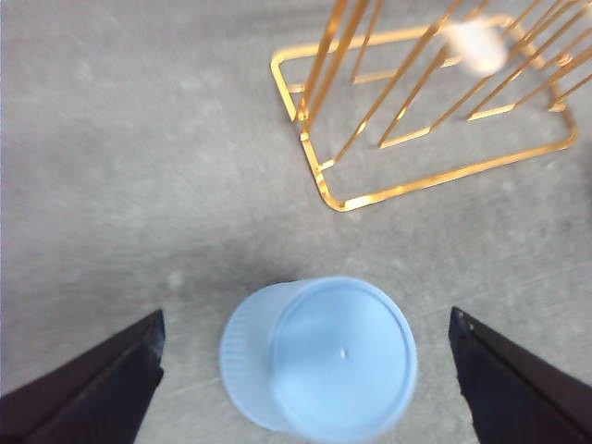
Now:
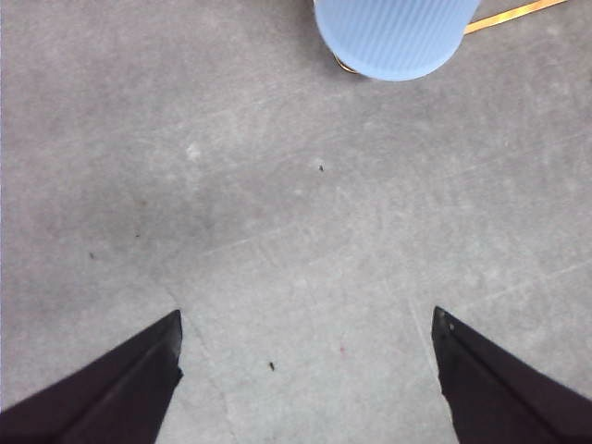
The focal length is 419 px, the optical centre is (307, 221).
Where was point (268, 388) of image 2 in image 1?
out of view
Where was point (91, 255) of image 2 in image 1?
hidden
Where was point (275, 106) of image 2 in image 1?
[260, 238]
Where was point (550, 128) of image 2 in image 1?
[511, 272]
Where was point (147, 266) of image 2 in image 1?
hidden
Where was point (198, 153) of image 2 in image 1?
[180, 281]
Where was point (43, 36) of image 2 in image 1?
[33, 157]
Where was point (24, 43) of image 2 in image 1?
[11, 163]
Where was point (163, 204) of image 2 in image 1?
hidden
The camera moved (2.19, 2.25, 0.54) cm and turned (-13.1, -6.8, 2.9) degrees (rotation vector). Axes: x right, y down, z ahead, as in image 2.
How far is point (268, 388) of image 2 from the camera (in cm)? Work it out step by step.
In image 1: out of view, so can't triangulate
Estimated depth ≈ 25.2 cm
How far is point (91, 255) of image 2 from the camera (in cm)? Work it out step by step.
In image 1: hidden, so can't triangulate
Estimated depth ≈ 25.1 cm
